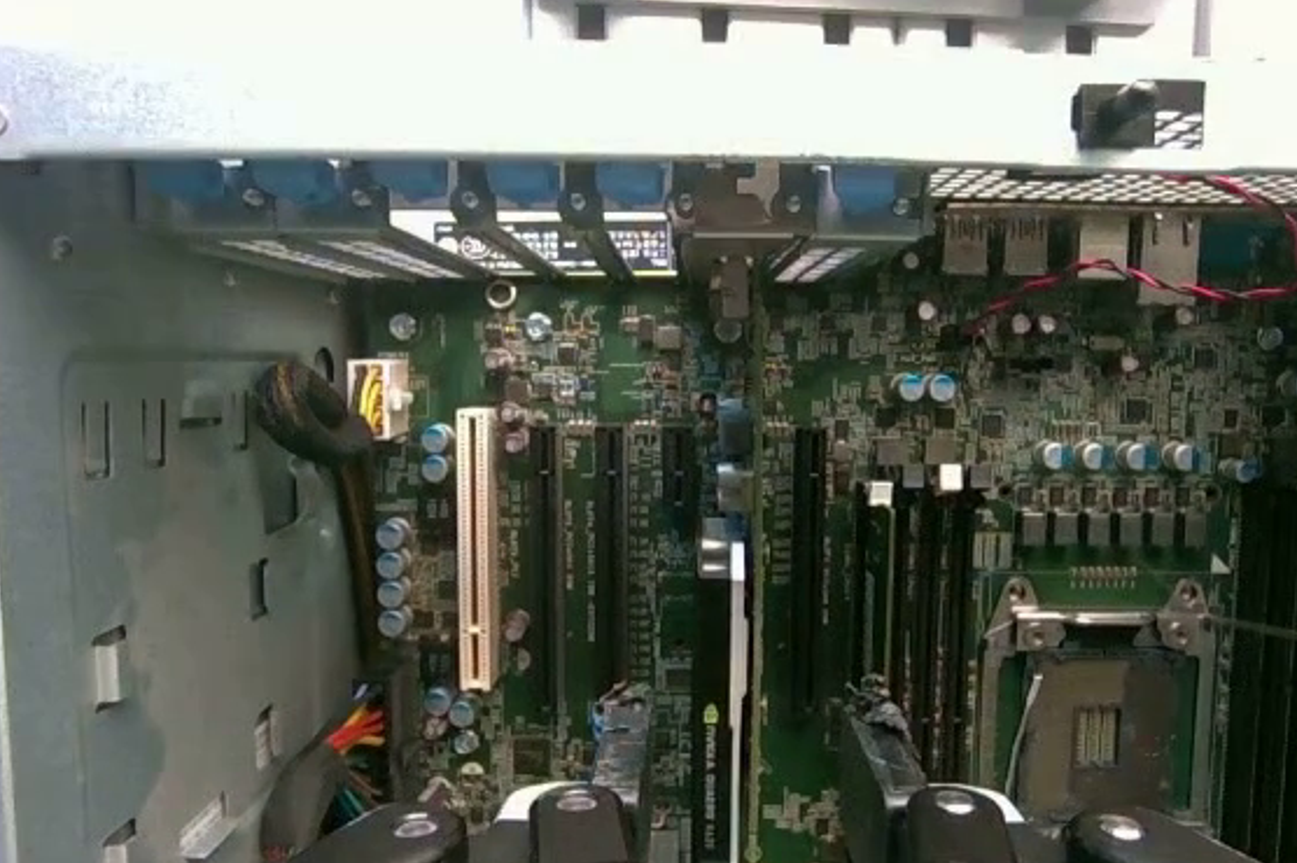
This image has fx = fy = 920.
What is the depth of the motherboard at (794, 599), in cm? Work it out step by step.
Physical size ≈ 27.2 cm
Edges: (381, 620), (1239, 578)
Size in the image = √((1239 - 381)² + (620 - 578)²) = 859 px
Distance from the camera = focal length × physical size / size in the image = 920 × 27.2 / 859 = 29.1 cm
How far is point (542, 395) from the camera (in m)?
0.284
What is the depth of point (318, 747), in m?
0.241
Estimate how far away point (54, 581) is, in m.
0.155
